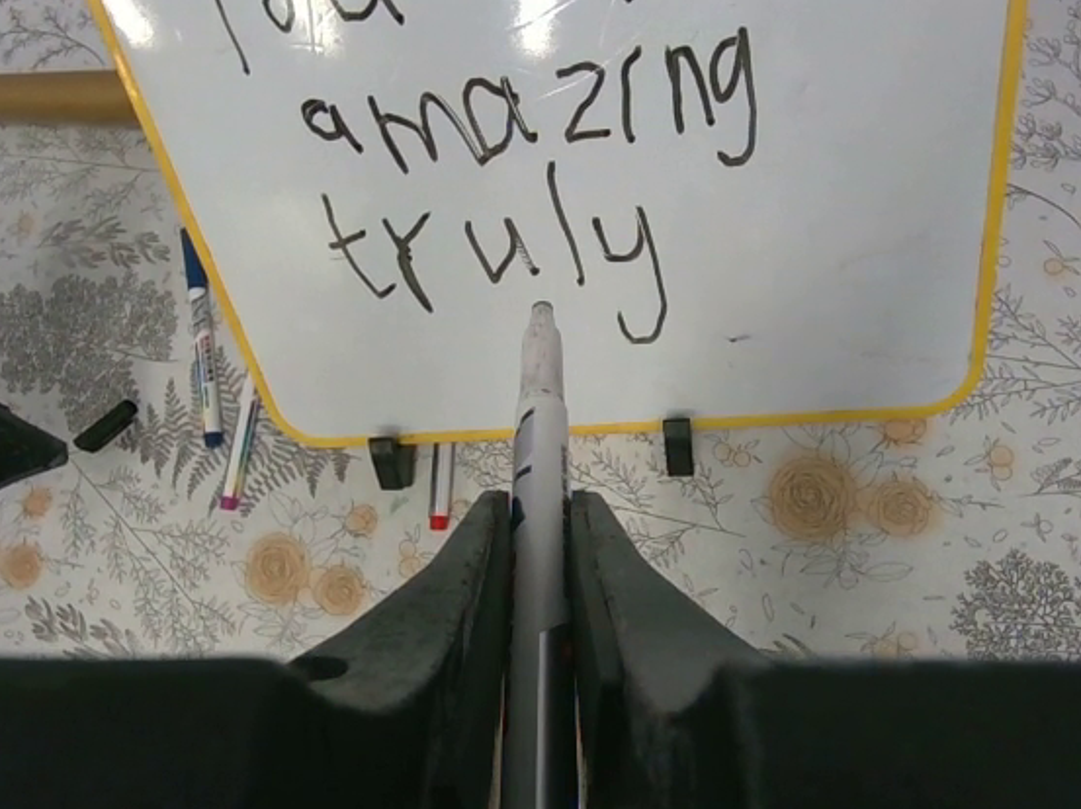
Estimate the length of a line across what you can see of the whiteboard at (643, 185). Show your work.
Actual size ≈ 34.9 cm
Edges: (171, 185), (1001, 185)
Apparent size = 1001 - 171 = 830 px
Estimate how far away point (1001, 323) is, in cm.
40.8
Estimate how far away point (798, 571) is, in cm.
40.8
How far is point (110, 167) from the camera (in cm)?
56.2
